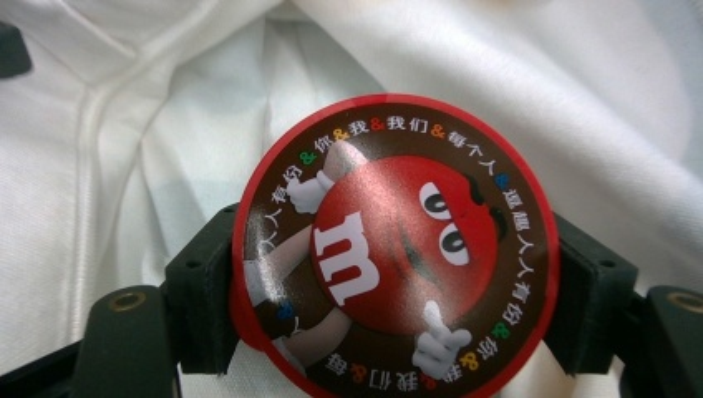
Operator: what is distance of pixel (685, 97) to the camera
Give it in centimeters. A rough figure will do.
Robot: I'd say 12 centimeters.
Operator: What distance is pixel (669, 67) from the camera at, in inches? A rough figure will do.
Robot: The depth is 5 inches.
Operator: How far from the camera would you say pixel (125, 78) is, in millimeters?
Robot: Its depth is about 140 millimeters.
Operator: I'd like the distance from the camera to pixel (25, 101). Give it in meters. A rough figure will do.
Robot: 0.12 meters.
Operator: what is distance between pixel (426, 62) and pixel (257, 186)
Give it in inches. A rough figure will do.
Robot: I get 3 inches.
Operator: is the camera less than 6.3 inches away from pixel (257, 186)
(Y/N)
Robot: Y
